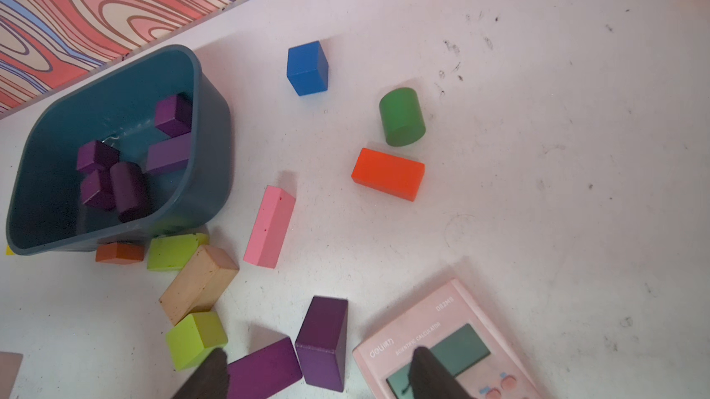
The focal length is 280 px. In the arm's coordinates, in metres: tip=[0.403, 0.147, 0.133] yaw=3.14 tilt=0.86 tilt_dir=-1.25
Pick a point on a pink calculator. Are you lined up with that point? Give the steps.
Pink calculator: at (447, 323)
Going straight down, the gripper lands at: (372, 338)
Error right in the image ≈ 0.047 m
Error up in the image ≈ 0.009 m
Image right, in the arm's axes = (cos(yaw), sin(yaw)) = (cos(3.14), sin(3.14)) = (-1.000, 0.002)
Image up, in the arm's axes = (-sin(yaw), cos(yaw)) = (-0.002, -1.000)
Move = error right × image right + error up × image up = 0.047 × (-1.000, 0.002) + 0.009 × (-0.002, -1.000) = (-0.047, -0.009) m
Goal = tip + move = (0.403, 0.147) + (-0.047, -0.009) = (0.356, 0.138) m
Length of the move = √((-0.047)² + (-0.009)²) = 0.048 m
Lined up (within 0.02 m)? 0.048 ≥ 0.02, so no
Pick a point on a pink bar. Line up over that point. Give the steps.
Pink bar: at (271, 226)
Going straight down, the gripper lands at: (372, 338)
Error right in the image ≈ -0.075 m
Error up in the image ≈ 0.075 m
Image right, in the arm's axes = (cos(yaw), sin(yaw)) = (cos(3.14), sin(3.14)) = (-1.000, 0.002)
Image up, in the arm's axes = (-sin(yaw), cos(yaw)) = (-0.002, -1.000)
Move = error right × image right + error up × image up = -0.075 × (-1.000, 0.002) + 0.075 × (-0.002, -1.000) = (0.075, -0.075) m
Goal = tip + move = (0.403, 0.147) + (0.075, -0.075) = (0.478, 0.072) m
Length of the move = √(0.075² + (-0.075)²) = 0.106 m
Already lined up (within 0.02 m)? 0.106 ≥ 0.02, so no
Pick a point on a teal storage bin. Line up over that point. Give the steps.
Teal storage bin: at (109, 111)
Going straight down, the gripper lands at: (372, 338)
Error right in the image ≈ -0.292 m
Error up in the image ≈ 0.221 m
Image right, in the arm's axes = (cos(yaw), sin(yaw)) = (cos(3.14), sin(3.14)) = (-1.000, 0.002)
Image up, in the arm's axes = (-sin(yaw), cos(yaw)) = (-0.002, -1.000)
Move = error right × image right + error up × image up = -0.292 × (-1.000, 0.002) + 0.221 × (-0.002, -1.000) = (0.292, -0.222) m
Goal = tip + move = (0.403, 0.147) + (0.292, -0.222) = (0.695, -0.075) m
Length of the move = √(0.292² + (-0.222)²) = 0.367 m
Already lined up (within 0.02 m)? 0.367 ≥ 0.02, so no
